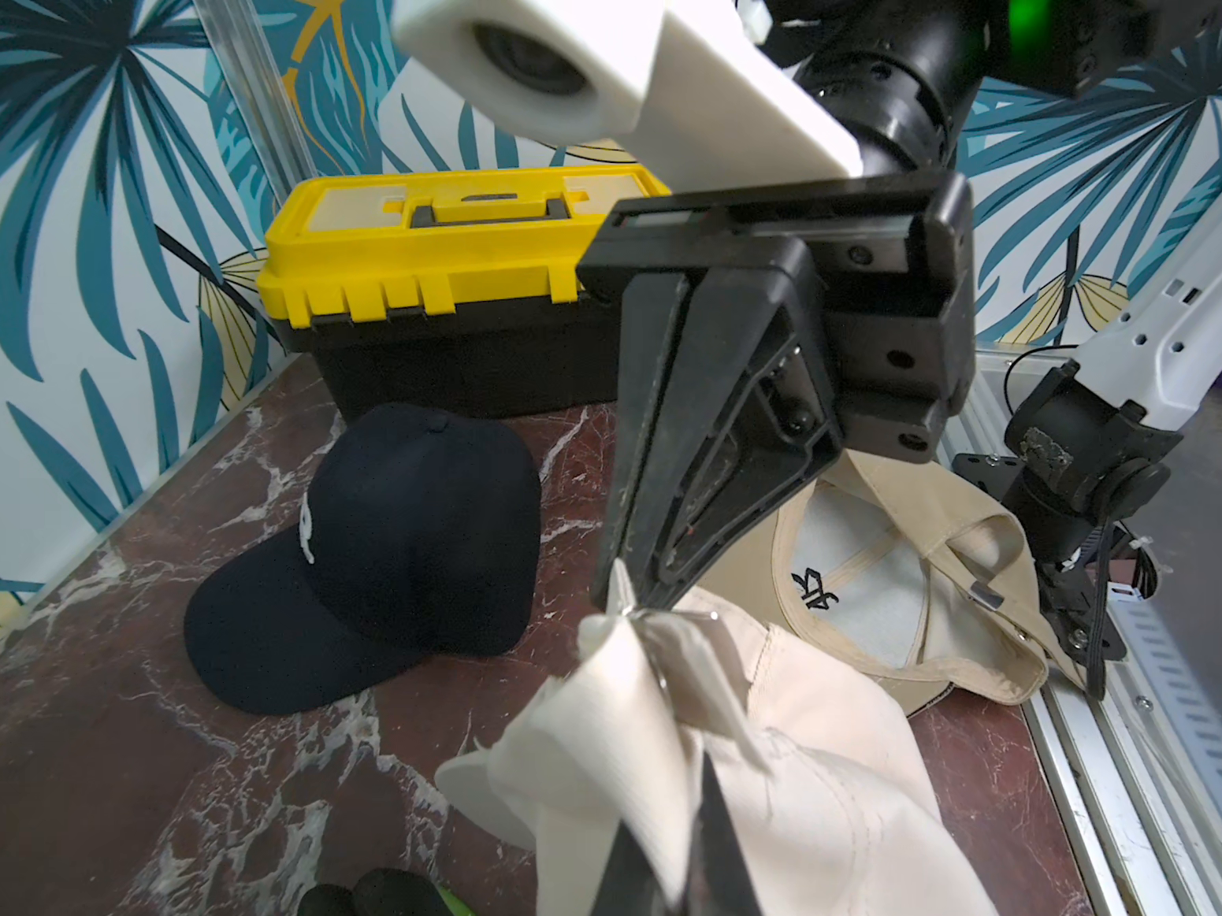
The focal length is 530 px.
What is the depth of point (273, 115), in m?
0.57
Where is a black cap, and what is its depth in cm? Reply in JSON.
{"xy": [399, 576], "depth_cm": 33.0}
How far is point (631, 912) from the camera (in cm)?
6.1
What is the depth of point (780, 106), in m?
0.10
